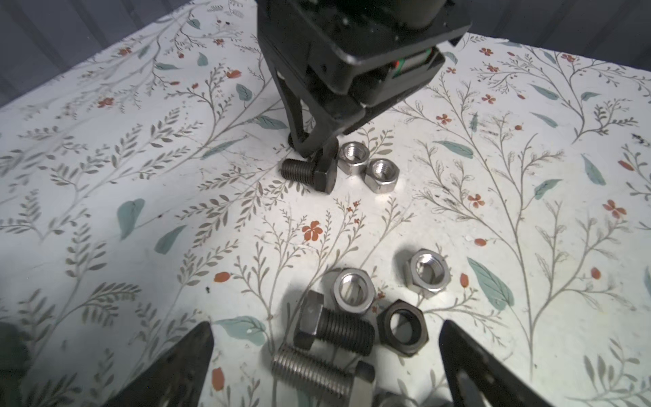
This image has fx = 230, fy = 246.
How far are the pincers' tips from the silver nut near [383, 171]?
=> 5.0 inches
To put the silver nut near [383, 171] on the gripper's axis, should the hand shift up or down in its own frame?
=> up
